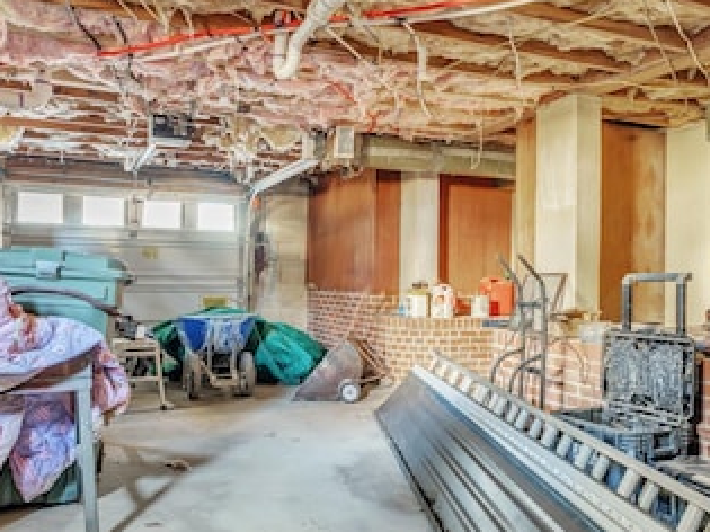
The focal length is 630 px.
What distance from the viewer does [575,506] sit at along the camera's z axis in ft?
6.50

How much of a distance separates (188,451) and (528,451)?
8.18 feet

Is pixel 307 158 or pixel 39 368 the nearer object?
pixel 39 368

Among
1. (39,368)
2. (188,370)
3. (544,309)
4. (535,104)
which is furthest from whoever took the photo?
(188,370)

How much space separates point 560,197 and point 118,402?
336 cm

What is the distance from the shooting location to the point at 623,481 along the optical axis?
2084mm

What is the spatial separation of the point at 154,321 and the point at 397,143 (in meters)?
4.68

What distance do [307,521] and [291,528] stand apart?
0.10 metres

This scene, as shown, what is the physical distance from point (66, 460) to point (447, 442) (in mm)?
1925

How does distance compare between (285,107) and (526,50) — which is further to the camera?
(285,107)

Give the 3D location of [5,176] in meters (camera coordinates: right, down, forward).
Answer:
(-4.50, -1.14, 8.45)

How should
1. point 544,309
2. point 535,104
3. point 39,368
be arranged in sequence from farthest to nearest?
point 535,104 → point 544,309 → point 39,368

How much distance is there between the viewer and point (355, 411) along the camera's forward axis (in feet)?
17.7

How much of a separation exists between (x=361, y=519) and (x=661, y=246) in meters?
3.78

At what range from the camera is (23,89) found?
4.67 m

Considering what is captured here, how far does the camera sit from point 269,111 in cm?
540

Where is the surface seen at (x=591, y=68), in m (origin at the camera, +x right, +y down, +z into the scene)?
(1.57, -1.29, 4.09)

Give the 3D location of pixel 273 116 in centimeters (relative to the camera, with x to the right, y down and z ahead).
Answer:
(-69, -129, 555)

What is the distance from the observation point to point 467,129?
19.3 feet

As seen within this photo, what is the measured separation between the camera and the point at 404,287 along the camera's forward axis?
694 cm

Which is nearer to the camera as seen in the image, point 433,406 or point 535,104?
point 433,406

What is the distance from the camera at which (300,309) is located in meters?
9.17

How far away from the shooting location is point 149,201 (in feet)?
29.6
